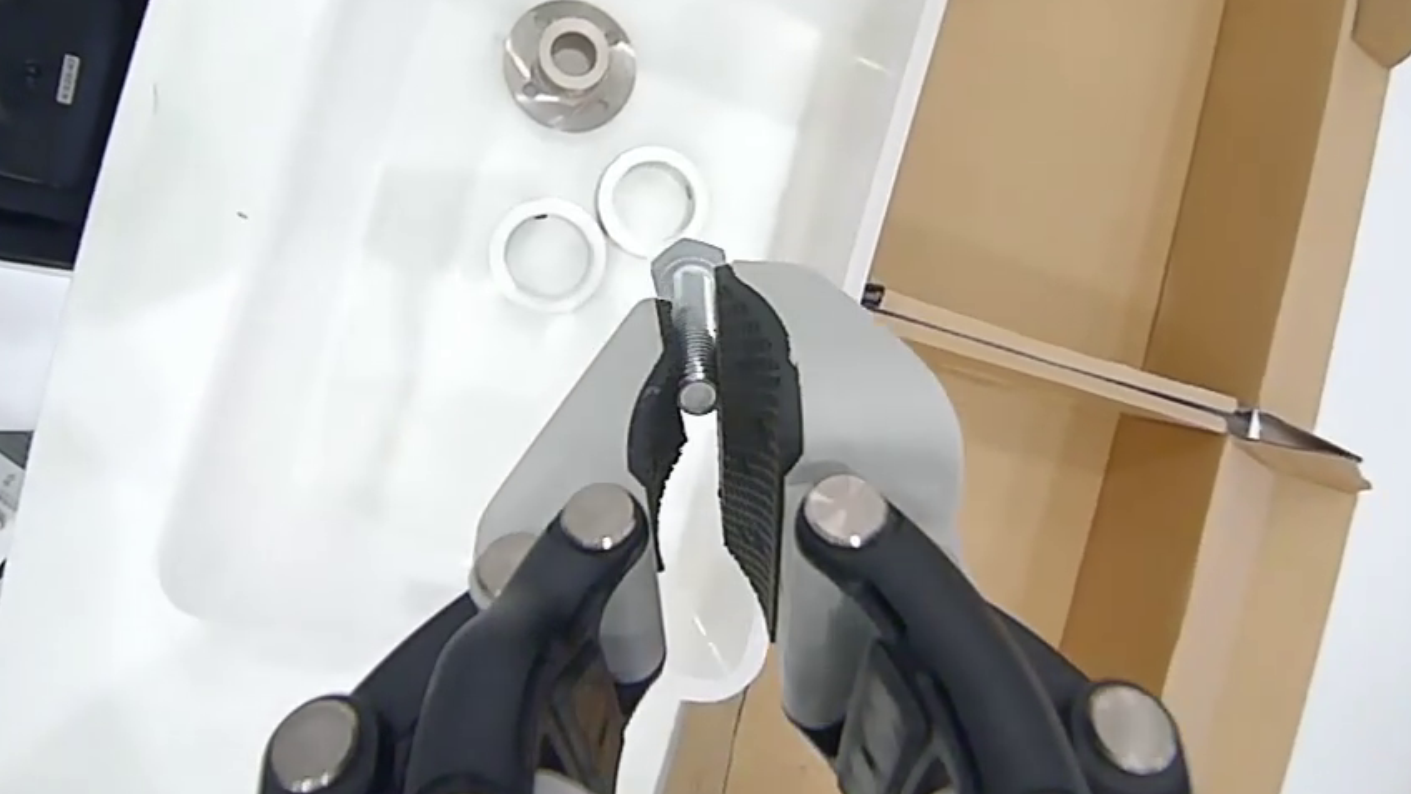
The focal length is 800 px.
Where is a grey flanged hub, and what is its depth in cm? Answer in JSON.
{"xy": [569, 67], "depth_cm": 34.2}
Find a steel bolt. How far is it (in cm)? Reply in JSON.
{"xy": [688, 332], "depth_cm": 12.5}
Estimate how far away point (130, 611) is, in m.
0.32
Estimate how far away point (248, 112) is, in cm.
32.1
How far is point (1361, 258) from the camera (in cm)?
142.1
